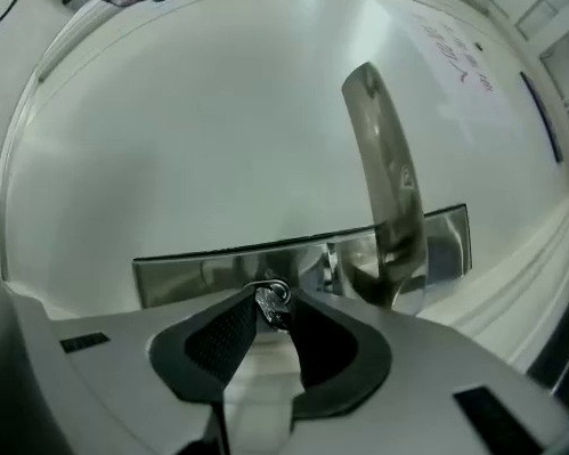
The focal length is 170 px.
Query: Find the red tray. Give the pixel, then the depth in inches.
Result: I can't tell, because I don't see any red tray.
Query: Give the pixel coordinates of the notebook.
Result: I can't spot any notebook.
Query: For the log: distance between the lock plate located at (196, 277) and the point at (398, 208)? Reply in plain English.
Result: The vector from the lock plate located at (196, 277) to the point at (398, 208) has a length of 6 in.
